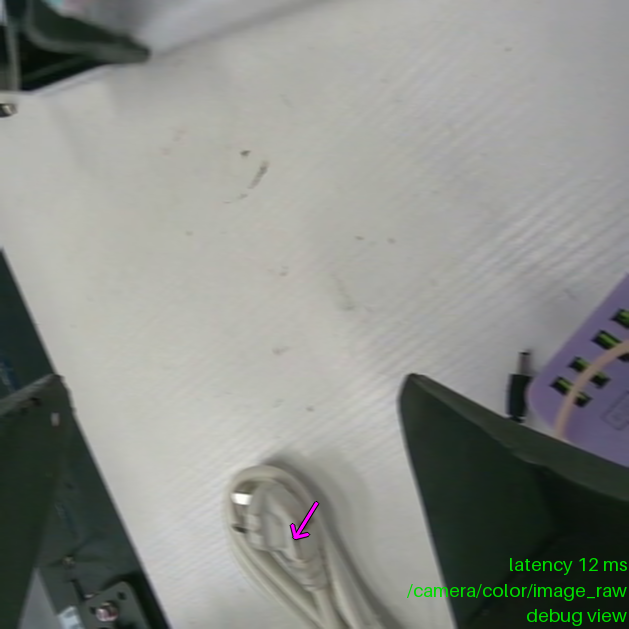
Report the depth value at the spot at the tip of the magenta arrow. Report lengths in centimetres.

28

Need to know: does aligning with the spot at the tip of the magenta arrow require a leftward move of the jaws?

No.

